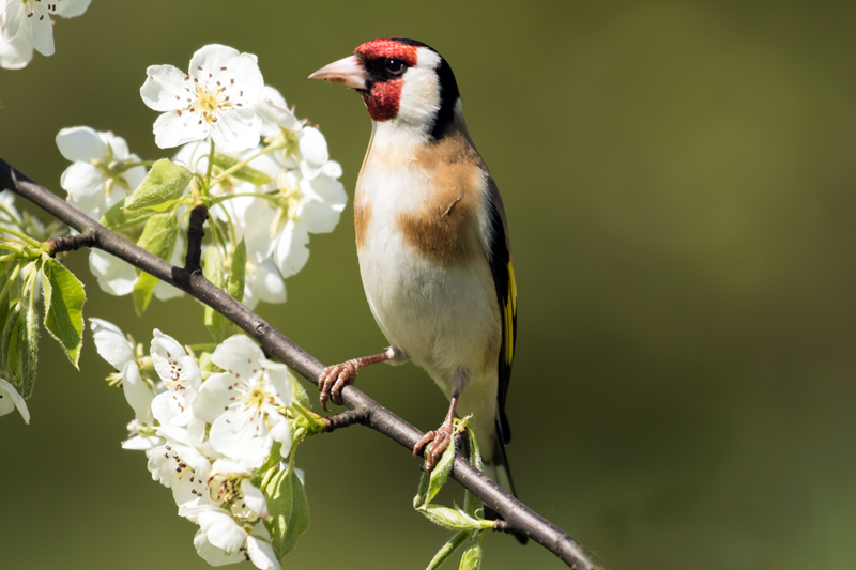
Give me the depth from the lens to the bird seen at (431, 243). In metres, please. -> ~0.270 metres
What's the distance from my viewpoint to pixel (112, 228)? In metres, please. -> ~0.232 metres
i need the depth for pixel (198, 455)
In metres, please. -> ~0.208 metres
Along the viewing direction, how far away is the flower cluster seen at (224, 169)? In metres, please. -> ~0.245 metres
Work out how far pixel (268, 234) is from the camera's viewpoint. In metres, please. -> ~0.258 metres
